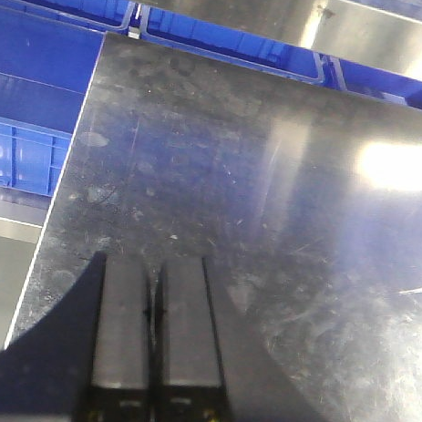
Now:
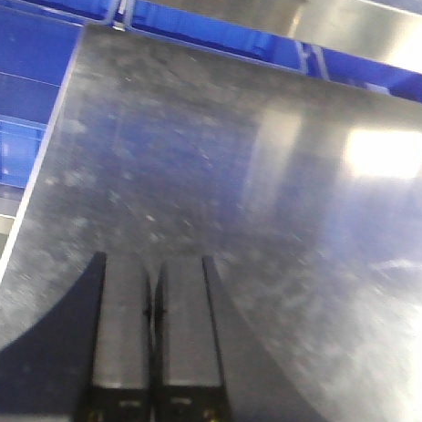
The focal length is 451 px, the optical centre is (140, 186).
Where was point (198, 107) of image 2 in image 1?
[221, 120]
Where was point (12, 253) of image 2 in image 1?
[34, 273]
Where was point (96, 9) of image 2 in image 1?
[111, 14]
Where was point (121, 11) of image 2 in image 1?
[137, 17]
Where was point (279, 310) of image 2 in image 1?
[307, 336]
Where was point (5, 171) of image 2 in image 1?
[19, 177]
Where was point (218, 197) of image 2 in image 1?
[242, 215]
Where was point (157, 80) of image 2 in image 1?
[179, 92]
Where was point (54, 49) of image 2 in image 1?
[69, 54]
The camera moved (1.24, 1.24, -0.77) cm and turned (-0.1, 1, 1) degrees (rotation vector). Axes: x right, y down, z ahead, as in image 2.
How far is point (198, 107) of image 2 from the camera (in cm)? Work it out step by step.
Same point in image 1: (221, 120)
Lens distortion: small
Without the rotation = (221, 120) rotated by (0.1, -1, -1) degrees = (212, 118)
Shift in x = 212 - 198 = 14 px
Pixels from centre = 212 - 140 = 72 px
Depth = (focal length * move right - pixels from centre * move ahead) / shift = (451 * 1.24 - 72 * (-0.77)) / 14 = (559.24 - (-55.44)) / 14 = 614.68 / 14 = 43.9 cm
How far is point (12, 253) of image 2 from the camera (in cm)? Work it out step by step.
Same point in image 1: (34, 273)
Lens distortion: small
Without the rotation = (34, 273) rotated by (0.1, -1, -1) degrees = (27, 274)
Shift in y = 274 - 253 = 21 px
Pixels from centre = 274 - 186 = 88 px
Depth = (focal length * move down - pixels from centre * move ahead) / shift = (451 * 1.24 - 88 * (-0.77)) / 21 = (559.24 - (-67.76)) / 21 = 627 / 21 = 29.9 cm
